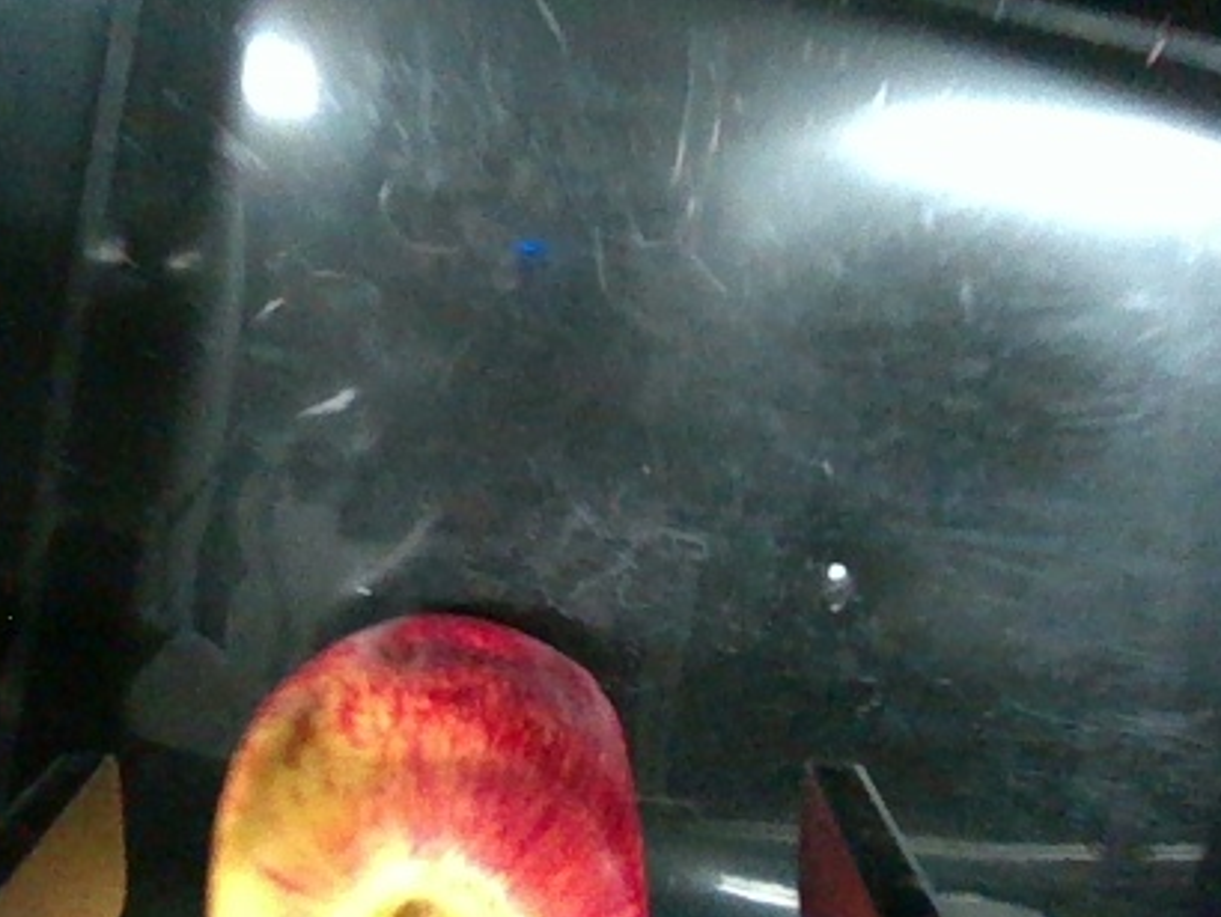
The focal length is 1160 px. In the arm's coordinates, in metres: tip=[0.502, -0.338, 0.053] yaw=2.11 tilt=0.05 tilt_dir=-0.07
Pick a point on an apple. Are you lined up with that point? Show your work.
Apple: at (433, 850)
Spot straight below the gripper: (461, 827)
Error right in the picture: about -0.003 m
Error up in the picture: about 0.001 m
Picture right, in the arm's axes = (cos(yaw), sin(yaw)) = (cos(2.11), sin(2.11)) = (-0.513, 0.858)
Picture up, in the arm's axes = (-sin(yaw), cos(yaw)) = (-0.858, -0.513)
Move = error right * picture right + error up * picture up = -0.003 * (-0.513, 0.858) + 0.001 * (-0.858, -0.513) = (0.001, -0.003) m
New position = tip + move = (0.502, -0.338) + (0.001, -0.003) = (0.503, -0.341) m
Length of the move = sqrt(0.001^2 + (-0.003)^2) = 0.003 m
Lined up (within 0.02 m)? 0.003 < 0.02, so yes
